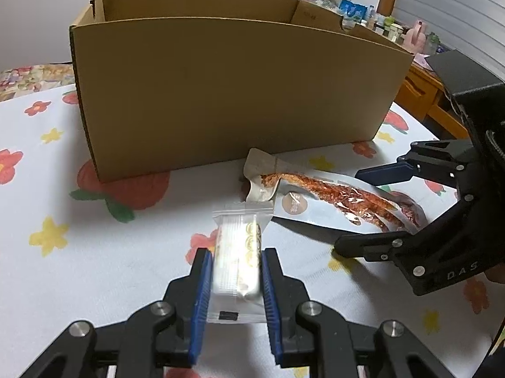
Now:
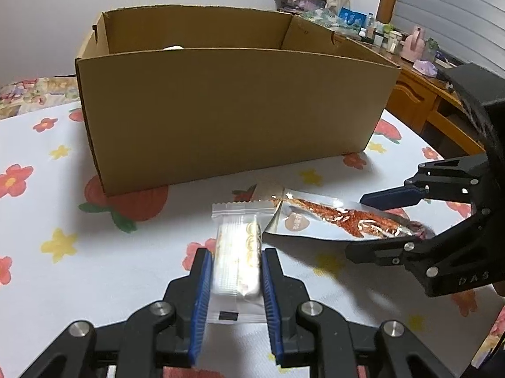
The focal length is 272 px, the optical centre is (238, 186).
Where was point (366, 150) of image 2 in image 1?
[375, 139]
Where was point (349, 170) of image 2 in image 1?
[359, 158]
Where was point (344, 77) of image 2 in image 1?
[358, 60]
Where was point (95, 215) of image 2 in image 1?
[89, 203]
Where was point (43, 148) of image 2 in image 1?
[35, 132]
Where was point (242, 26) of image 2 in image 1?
[246, 9]
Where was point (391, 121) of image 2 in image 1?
[398, 112]
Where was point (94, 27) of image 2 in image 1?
[92, 2]
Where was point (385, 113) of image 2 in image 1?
[393, 103]
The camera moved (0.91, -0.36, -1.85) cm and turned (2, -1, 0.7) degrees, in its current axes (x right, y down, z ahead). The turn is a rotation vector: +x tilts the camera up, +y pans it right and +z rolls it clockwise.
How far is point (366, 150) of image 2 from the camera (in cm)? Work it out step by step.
In image 1: (375, 139)
Lens distortion: too large to triangulate
Depth ≈ 33.0 cm
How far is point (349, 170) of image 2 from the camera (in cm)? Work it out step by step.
In image 1: (359, 158)
Lens distortion: too large to triangulate
Depth ≈ 29.0 cm
